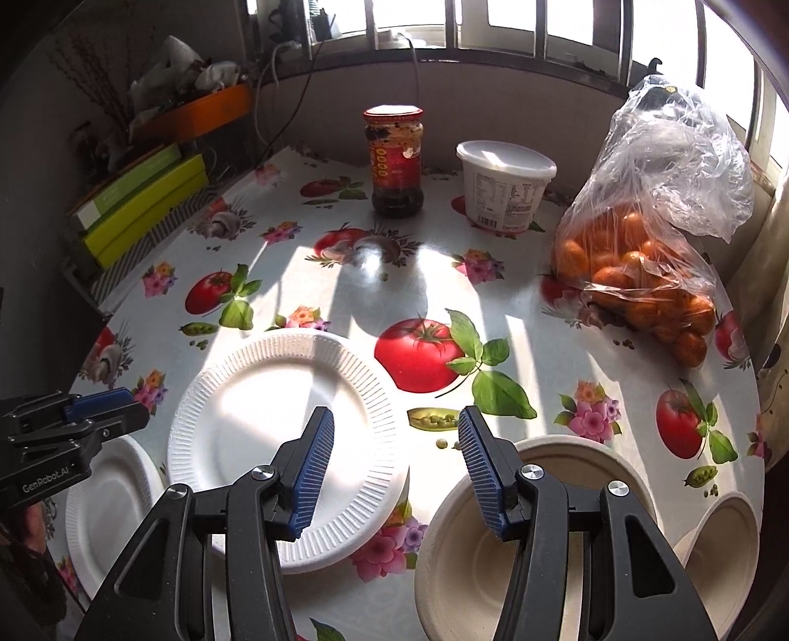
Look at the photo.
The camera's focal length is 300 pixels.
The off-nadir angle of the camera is 41°.
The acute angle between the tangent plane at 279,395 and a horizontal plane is 4°.
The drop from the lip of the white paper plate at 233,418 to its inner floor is 1.4 centimeters.
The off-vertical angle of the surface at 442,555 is 32°.
